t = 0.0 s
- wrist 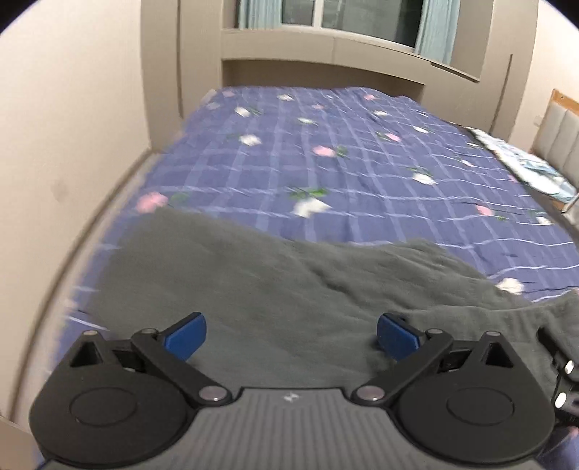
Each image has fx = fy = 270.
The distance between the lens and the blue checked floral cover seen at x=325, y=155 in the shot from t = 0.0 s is 524 mm.
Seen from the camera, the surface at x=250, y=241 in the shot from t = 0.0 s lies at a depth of 255 mm.
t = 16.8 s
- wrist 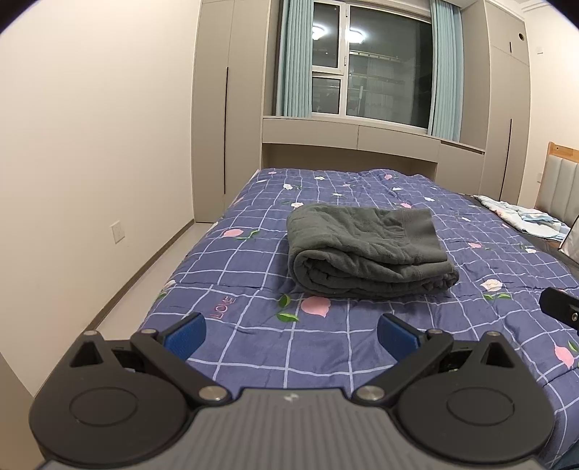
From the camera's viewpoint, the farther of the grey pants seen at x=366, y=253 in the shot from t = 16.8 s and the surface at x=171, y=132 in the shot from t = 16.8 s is the surface at x=171, y=132 in the shot from t = 16.8 s.
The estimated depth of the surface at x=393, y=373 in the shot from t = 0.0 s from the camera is 69 mm.
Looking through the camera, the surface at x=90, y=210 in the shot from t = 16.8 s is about 889 mm away.
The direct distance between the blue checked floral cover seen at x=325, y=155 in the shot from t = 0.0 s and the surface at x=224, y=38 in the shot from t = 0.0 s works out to 1351 mm.
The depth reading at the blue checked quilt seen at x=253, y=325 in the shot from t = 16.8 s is 316 mm.
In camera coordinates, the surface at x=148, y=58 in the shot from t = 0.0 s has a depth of 1189 mm.
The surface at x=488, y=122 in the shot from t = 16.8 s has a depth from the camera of 1596 mm.
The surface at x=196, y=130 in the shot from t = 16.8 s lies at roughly 1768 mm from the camera.
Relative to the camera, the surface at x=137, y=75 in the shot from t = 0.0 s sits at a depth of 1206 mm.
